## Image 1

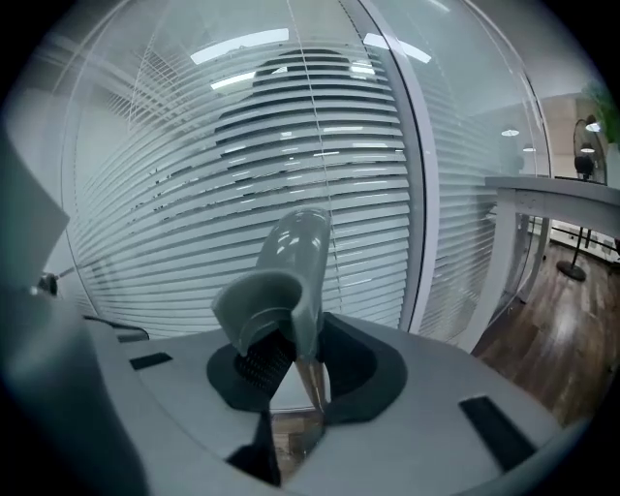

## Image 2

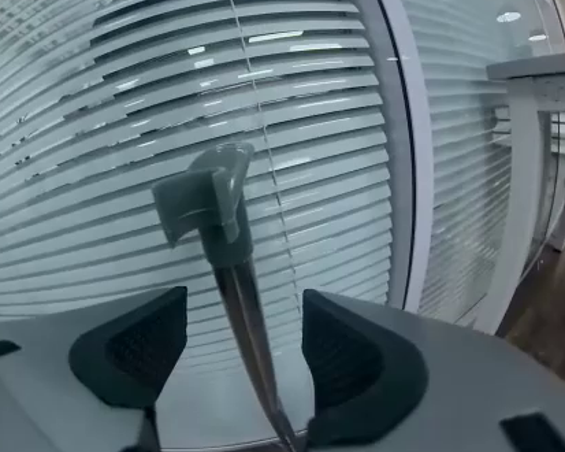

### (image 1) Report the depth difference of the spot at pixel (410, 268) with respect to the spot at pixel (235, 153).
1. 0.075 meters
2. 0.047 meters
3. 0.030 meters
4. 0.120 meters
1

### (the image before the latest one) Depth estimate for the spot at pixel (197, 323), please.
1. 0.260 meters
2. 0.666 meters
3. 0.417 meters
1

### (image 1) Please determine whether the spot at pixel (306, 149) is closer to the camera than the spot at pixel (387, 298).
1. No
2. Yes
2

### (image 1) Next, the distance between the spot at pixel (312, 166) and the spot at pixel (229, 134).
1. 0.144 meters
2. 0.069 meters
1

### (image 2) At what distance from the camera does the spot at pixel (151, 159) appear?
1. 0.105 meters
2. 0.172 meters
2

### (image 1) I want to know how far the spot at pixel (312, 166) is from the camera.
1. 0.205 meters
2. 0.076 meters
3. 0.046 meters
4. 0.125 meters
1

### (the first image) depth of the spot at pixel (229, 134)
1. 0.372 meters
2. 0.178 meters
2

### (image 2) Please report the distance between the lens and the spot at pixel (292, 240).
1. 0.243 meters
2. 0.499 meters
1

